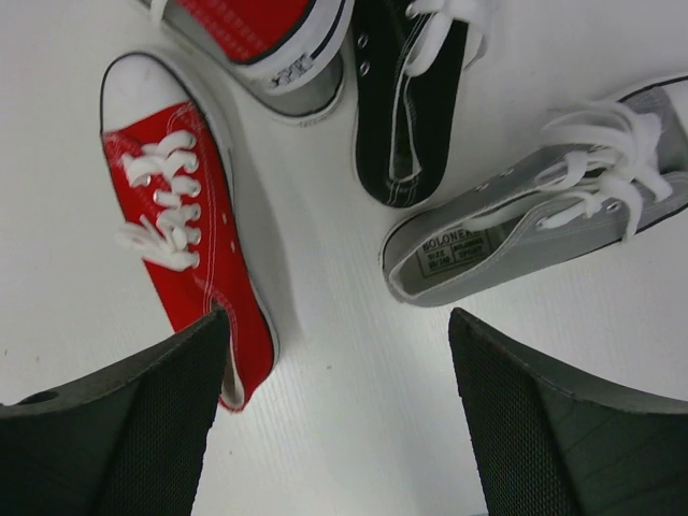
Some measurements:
### Turn the picture a quarter turn clockwise: would the red shoe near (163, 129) be below or above the black sneaker near (410, 42)?
above

### Which side of the frame, left or right, is free of the grey sneaker near (605, 177)?
left

### Which side of the photo, bottom or top, should a crop start from so that the red shoe disappears before the black sneaker near (410, 42)?
bottom

### Sharing only one half of the picture, right or left, which half would mostly leave out the red shoe?
right

### If you extend the line from the black sneaker near (410, 42) through the grey sneaker near (605, 177) beyond the grey sneaker near (605, 177), does it keep heading left or right horizontally?
right

